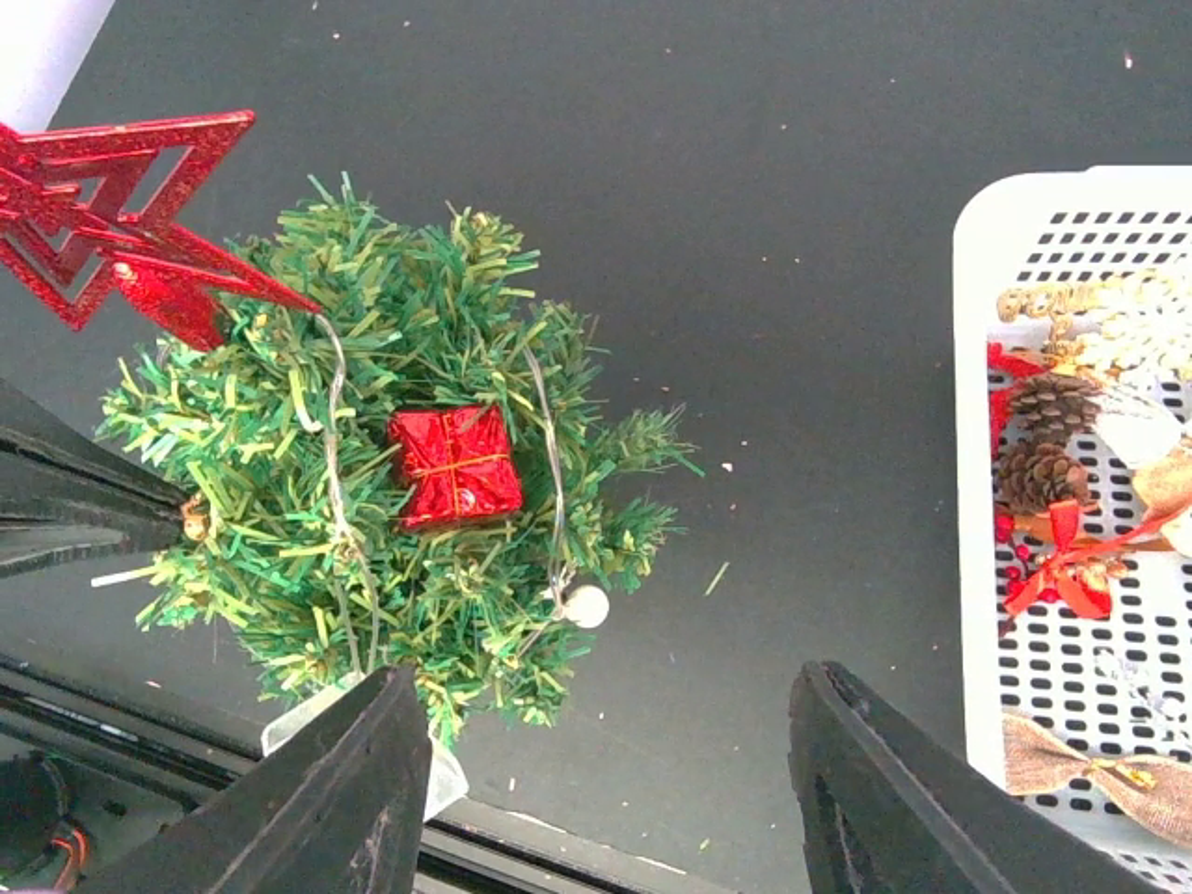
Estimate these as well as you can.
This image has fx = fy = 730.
Teleop here, how wide is the red gift box so I can set the jaws?
[1] 1.6 cm
[2] 3.1 cm
[2]
Compare the depth of the red gift box and the white bead. Which is farther?
[1] the red gift box
[2] the white bead
[2]
